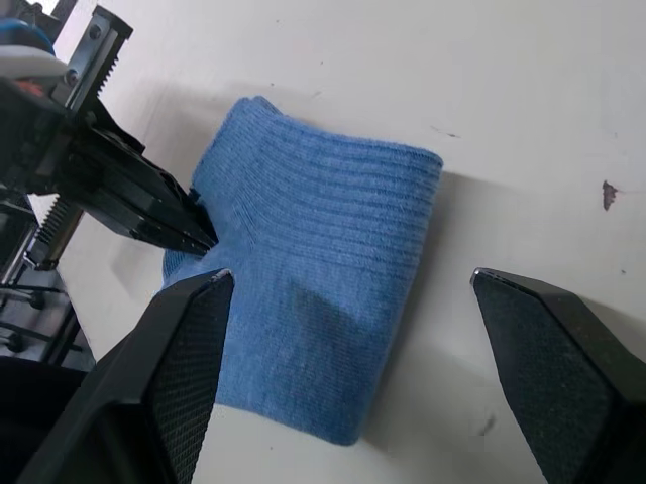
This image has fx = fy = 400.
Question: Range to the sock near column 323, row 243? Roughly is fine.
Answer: 0.12 m

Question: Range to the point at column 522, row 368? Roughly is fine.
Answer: 0.08 m

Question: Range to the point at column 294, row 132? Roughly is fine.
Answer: 0.13 m

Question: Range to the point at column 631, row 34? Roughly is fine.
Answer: 0.10 m

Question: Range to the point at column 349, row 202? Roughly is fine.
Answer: 0.11 m

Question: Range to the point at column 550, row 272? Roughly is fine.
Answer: 0.09 m

